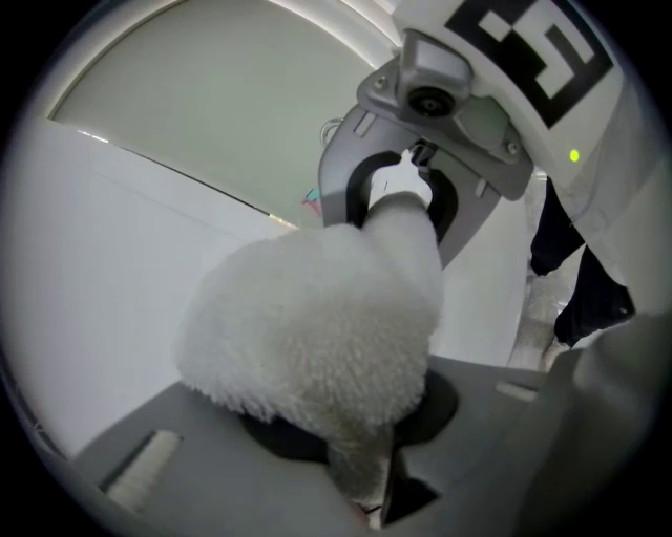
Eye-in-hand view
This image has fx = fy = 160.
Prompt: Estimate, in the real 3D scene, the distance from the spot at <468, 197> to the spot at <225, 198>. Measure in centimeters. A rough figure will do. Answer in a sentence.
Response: The distance of the spot at <468, 197> from the spot at <225, 198> is about 48 cm.

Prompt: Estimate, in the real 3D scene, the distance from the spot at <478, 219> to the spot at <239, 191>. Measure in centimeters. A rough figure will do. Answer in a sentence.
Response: The distance of the spot at <478, 219> from the spot at <239, 191> is about 64 cm.

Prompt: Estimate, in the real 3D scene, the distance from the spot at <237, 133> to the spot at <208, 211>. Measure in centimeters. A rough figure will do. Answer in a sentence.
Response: The distance of the spot at <237, 133> from the spot at <208, 211> is about 37 cm.

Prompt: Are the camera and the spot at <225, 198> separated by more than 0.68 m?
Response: no

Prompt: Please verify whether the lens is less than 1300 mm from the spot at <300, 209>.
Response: yes

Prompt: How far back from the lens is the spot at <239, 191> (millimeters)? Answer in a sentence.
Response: In camera coordinates, the spot at <239, 191> has a depth of 478 mm.

